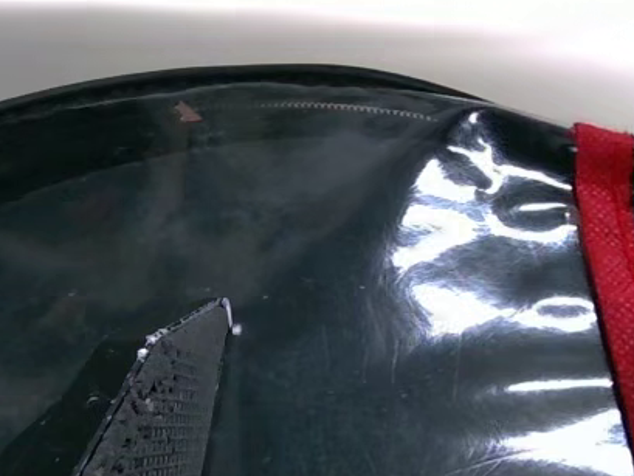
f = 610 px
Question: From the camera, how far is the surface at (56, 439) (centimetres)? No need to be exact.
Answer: 6 cm

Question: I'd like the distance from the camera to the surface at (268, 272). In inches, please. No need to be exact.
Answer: 5 in

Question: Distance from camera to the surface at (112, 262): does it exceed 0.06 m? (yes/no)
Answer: yes

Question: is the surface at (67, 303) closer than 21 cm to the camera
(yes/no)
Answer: yes

